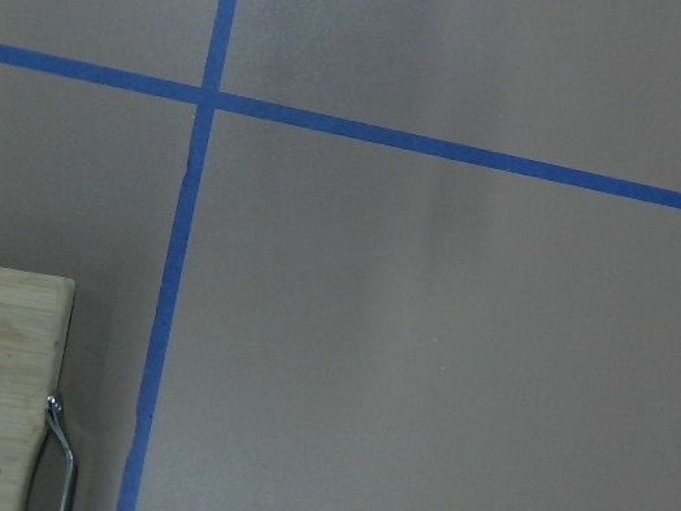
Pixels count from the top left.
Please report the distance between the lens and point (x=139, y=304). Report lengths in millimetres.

331

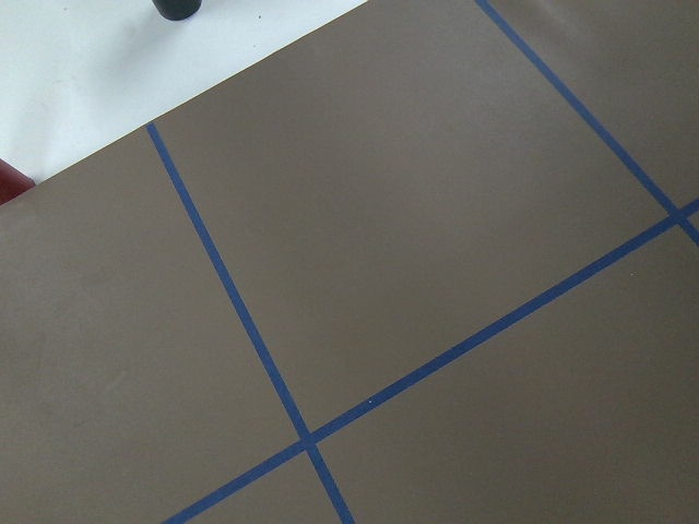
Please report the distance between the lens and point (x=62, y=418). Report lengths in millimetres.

489

